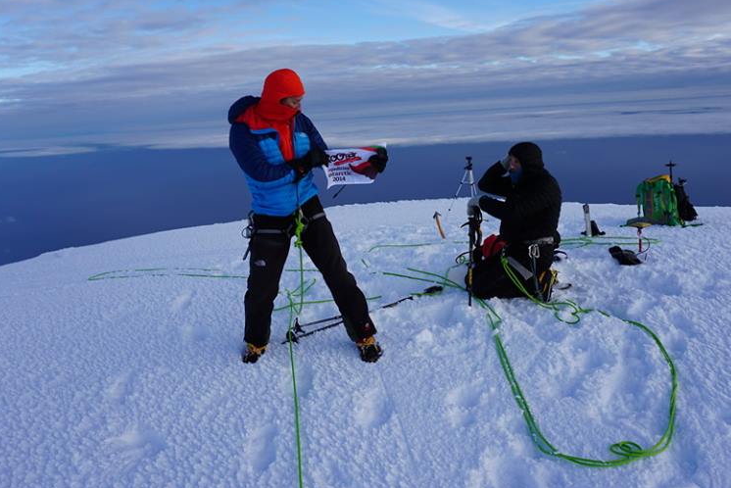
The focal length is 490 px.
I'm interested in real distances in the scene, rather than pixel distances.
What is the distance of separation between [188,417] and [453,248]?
3.97 m

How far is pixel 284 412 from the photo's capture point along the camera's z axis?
127 inches

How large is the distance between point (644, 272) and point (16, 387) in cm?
561

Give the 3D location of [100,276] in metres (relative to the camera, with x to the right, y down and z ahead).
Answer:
(-3.59, 0.44, 6.75)

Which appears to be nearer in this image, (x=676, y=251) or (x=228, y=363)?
(x=228, y=363)

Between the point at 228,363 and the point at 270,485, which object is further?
the point at 228,363

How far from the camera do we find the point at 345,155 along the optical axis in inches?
147

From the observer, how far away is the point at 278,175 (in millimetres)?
3436

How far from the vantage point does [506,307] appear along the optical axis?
4.37 metres

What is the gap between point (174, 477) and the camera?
2.77 metres

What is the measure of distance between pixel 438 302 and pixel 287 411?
1.93 m

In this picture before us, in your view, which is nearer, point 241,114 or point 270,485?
point 270,485

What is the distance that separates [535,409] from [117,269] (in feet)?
20.4

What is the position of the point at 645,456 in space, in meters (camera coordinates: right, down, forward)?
(1.51, 1.15, 2.57)

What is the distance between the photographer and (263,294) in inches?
145

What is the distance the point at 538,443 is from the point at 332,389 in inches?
54.7

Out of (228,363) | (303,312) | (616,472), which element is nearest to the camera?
(616,472)

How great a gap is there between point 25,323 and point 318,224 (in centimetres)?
365

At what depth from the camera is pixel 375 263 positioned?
6135 mm

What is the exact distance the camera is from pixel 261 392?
3449 mm

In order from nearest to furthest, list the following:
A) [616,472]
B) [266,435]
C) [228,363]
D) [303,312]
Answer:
[616,472]
[266,435]
[228,363]
[303,312]

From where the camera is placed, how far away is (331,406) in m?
3.24

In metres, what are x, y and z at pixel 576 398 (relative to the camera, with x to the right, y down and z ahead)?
(1.37, 1.00, 3.10)
